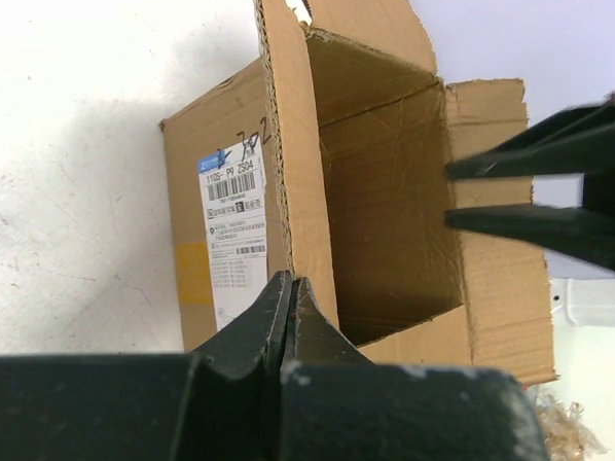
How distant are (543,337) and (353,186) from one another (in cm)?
19.7

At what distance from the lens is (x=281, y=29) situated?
0.611 ft

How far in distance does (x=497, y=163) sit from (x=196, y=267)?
0.210m

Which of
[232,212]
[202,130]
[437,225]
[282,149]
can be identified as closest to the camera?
[282,149]

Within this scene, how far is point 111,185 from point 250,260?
141mm

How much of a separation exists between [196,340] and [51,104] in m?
0.197

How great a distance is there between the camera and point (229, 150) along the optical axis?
0.254m

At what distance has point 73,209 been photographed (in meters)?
0.281

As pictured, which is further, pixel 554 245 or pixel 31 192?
pixel 31 192

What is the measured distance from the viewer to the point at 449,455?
0.093 ft

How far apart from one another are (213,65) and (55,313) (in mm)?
252

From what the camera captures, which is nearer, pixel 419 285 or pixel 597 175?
pixel 597 175

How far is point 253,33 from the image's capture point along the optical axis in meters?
0.420

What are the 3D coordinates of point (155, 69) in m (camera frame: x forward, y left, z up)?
(0.336, 0.126, 0.134)

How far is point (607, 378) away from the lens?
106.5cm

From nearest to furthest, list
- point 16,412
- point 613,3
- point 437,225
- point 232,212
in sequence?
point 16,412, point 232,212, point 437,225, point 613,3

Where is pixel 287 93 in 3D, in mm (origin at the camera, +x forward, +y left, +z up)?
(183, 9, 62)

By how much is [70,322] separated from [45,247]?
54mm

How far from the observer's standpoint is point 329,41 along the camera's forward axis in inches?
9.65

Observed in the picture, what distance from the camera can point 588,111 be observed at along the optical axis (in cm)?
20.1

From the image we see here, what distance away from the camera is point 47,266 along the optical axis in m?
0.266

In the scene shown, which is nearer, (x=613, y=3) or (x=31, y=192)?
(x=31, y=192)

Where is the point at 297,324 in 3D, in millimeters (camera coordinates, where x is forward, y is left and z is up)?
(94, 2, -22)
